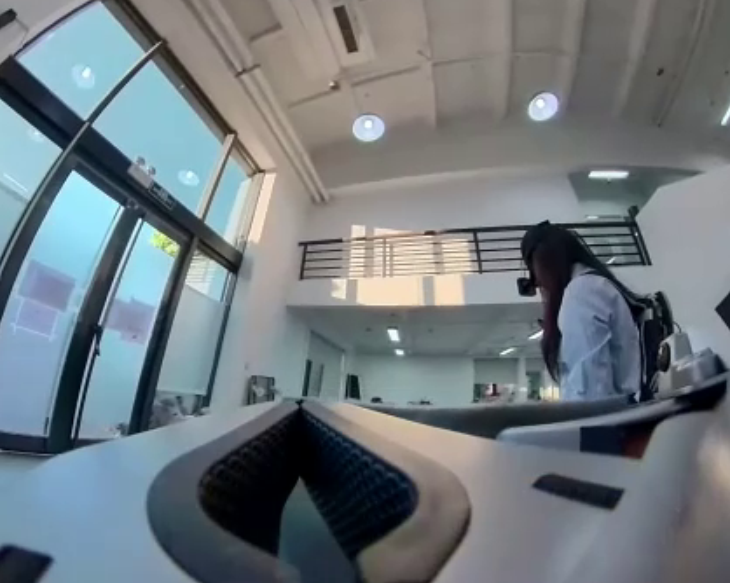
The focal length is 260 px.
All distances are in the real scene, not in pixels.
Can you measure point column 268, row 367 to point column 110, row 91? 14.2 feet
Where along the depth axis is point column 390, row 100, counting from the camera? 15.3 feet
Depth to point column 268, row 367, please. 13.4 feet
